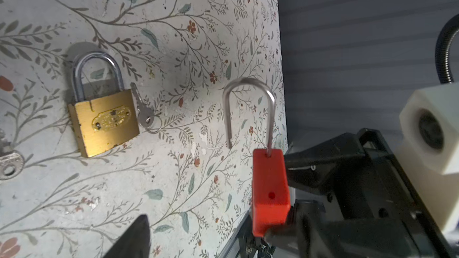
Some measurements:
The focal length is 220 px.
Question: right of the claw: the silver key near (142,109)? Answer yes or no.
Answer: No.

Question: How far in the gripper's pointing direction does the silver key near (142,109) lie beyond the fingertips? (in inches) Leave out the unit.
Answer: 5.2

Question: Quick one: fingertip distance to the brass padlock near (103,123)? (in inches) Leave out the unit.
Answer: 4.9

